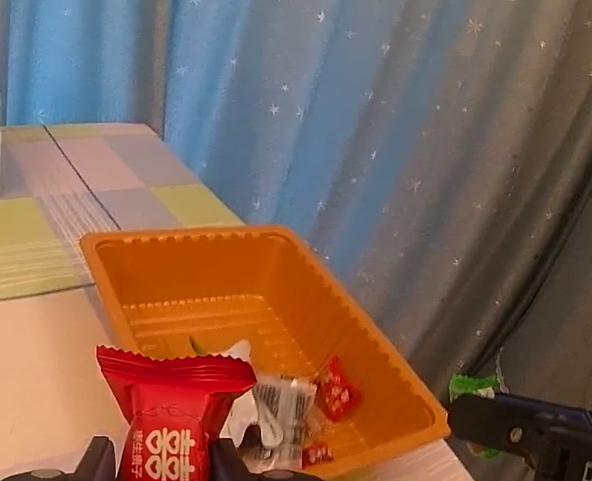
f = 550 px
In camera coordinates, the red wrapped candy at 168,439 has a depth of 132 mm.
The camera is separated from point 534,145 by 1228 mm.
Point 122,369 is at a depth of 147 mm.
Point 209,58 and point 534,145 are 781 mm apart.
